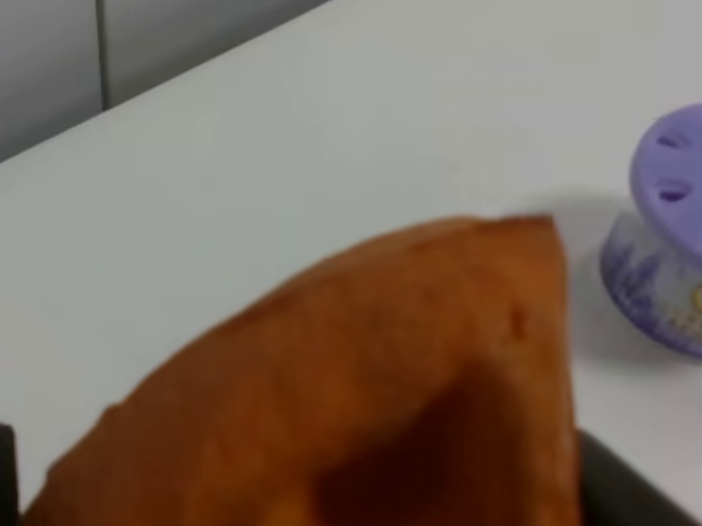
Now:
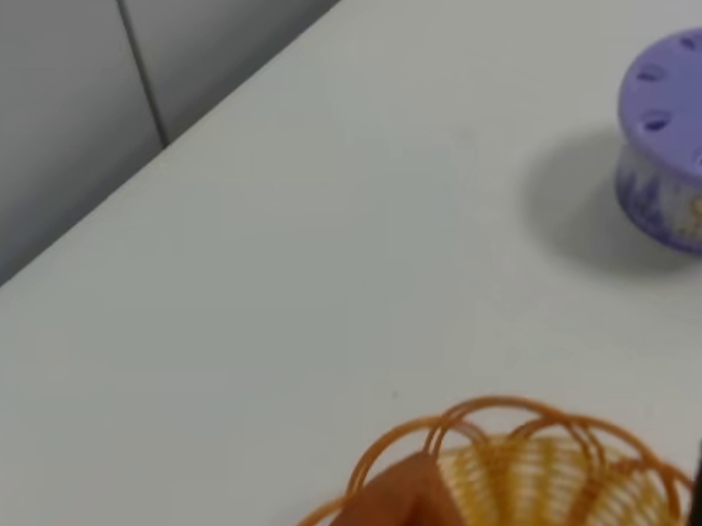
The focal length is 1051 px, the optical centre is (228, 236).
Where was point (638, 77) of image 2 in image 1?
[658, 140]
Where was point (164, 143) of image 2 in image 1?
[104, 106]
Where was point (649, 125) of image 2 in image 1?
[664, 194]
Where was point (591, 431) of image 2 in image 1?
hidden
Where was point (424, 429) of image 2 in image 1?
hidden
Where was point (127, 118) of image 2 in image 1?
[72, 74]
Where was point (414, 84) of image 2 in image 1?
[397, 105]
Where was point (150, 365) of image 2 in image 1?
[39, 352]
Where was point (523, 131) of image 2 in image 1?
[507, 180]
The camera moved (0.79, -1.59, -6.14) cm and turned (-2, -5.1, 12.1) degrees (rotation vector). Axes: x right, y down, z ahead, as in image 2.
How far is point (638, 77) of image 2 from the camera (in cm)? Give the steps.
In image 1: (658, 140)
Lens distortion: small
Corrected for the turn = (658, 140) rotated by (2, 5.1, -12.1) degrees = (738, -4)
Parallax in x = 738 - 638 = 100 px
Pixels from centre = 738 - 228 = 510 px
Depth = (focal length * move right - pixels from centre * move ahead) / parallax = (1051 * 0.79 - 510 * (-6.14)) / 100 = (830.29 - (-3131.4)) / 100 = 3961.69 / 100 = 39.6 cm
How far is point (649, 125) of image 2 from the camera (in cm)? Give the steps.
In image 1: (664, 194)
Lens distortion: small
Corrected for the turn = (664, 194) rotated by (2, 5.1, -12.1) degrees = (756, 50)
Parallax in x = 756 - 649 = 107 px
Pixels from centre = 756 - 228 = 528 px
Depth = (focal length * move right - pixels from centre * move ahead) / parallax = (1051 * 0.79 - 528 * (-6.14)) / 107 = (830.29 - (-3241.92)) / 107 = 4072.21 / 107 = 38.1 cm
